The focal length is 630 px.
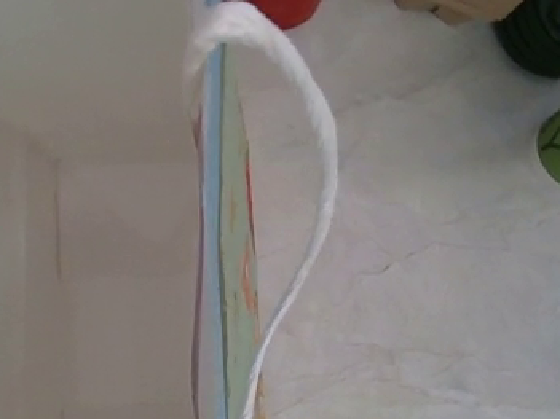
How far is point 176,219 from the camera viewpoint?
0.427m

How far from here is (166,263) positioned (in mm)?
417

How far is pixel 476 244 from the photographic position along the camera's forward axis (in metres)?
0.497

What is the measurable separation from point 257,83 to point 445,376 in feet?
0.832

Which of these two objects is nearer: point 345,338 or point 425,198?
point 345,338

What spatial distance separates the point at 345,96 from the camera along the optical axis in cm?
49.9

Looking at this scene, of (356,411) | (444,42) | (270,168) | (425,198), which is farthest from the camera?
(444,42)

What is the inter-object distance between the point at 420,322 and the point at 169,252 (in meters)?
0.188

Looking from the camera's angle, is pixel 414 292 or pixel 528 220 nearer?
pixel 414 292

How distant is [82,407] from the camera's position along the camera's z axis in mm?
375

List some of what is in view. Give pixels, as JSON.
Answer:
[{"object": "white cord handle", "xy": [329, 150]}]

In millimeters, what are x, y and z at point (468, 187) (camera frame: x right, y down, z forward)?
(144, -16, 509)

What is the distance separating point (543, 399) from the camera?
18.80 inches

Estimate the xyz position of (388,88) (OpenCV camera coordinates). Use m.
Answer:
(0.083, -0.094, 0.512)

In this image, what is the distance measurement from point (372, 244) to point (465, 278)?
0.250 ft

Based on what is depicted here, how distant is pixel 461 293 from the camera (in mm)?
481

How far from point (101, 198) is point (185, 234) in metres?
0.063

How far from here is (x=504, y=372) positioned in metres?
0.474
